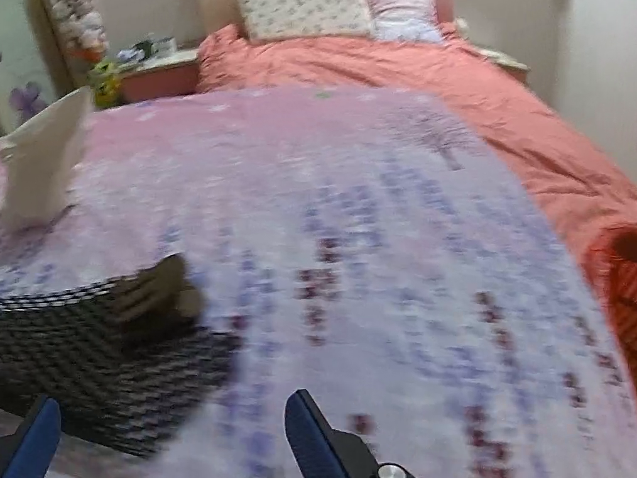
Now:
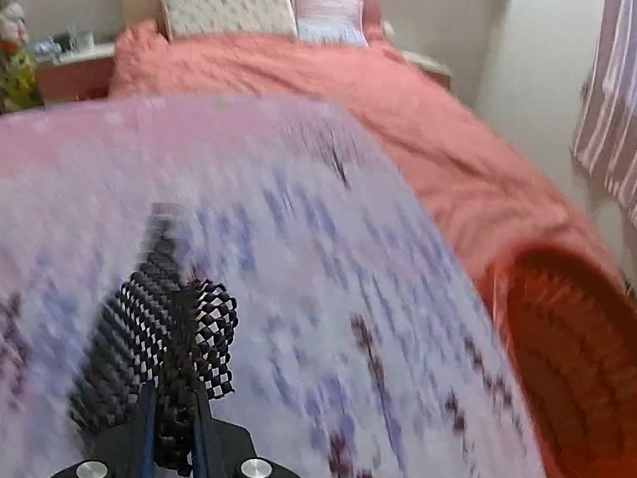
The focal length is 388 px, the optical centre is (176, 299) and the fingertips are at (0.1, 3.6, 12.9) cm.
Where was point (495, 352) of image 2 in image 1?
[604, 332]
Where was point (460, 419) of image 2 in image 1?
[578, 394]
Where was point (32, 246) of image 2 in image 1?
[153, 223]
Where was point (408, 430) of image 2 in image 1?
[535, 402]
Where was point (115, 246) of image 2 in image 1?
[241, 221]
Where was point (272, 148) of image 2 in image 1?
[380, 133]
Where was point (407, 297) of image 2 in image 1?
[524, 276]
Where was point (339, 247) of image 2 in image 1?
[458, 226]
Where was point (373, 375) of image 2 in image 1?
[500, 347]
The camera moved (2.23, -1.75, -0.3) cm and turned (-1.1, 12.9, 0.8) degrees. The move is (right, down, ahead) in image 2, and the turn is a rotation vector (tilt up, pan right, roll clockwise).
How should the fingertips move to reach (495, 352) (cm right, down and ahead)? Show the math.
In image 1: (604, 332)
Lens distortion: too large to triangulate
Estimated depth ≈ 15.6 cm
Right of the camera ≈ 17.3 cm
Down from the camera ≈ 2.9 cm
From the fingertips = (right, down, depth) - fingertips = (17.3, 2.9, 15.6) - (0.1, 3.6, 12.9) = (17.2, -0.7, 2.7) cm
Is that point where the fingertips would close? no
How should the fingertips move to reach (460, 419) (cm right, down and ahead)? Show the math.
In image 1: (578, 394)
Lens distortion: large, but it mostly cancels out here
Without the rotation = (578, 394) rotated by (1.1, -12.9, -0.8) degrees = (429, 367)
Disparity in y = 367 - 419 = -52 px
Pixels from centre = 367 - 299 = 68 px
Depth = (focal length × move down - pixels from centre × move ahead) / disparity = (388 × (-1.75) - 68 × (-0.3)) / (-52) = (-679 - (-20.4)) / (-52) = -658.6 / (-52) = 12.7 cm
Right of the camera ≈ 12.2 cm
Down from the camera ≈ 5.2 cm
From the fingertips = (right, down, depth) - fingertips = (12.2, 5.2, 12.7) - (0.1, 3.6, 12.9) = (12.1, 1.6, -0.2) cm
Is that point where the fingertips would close? no
